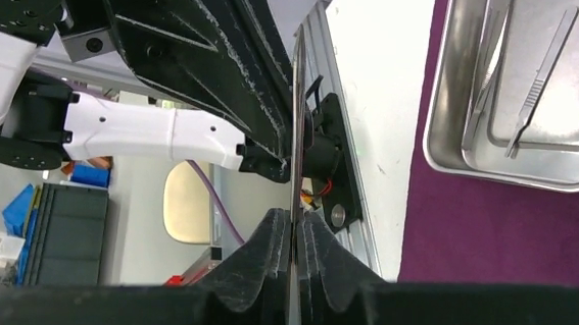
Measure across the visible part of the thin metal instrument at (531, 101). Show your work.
True size ~ 12.6 cm
Endpoints: (507, 156), (574, 6)
Size in the image = sqrt((574 - 507)**2 + (156 - 6)**2) = 164 px
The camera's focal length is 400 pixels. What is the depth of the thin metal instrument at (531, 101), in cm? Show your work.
Distance from the camera = focal length * true size / size in the image = 400 * 12.6 / 164 = 30.7 cm
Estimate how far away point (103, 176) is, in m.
2.240
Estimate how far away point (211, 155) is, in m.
0.483
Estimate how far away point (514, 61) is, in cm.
34.6
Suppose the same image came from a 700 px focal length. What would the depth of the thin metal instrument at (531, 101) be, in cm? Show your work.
Distance from the camera = focal length * true size / size in the image = 700 * 12.6 / 164 = 53.8 cm
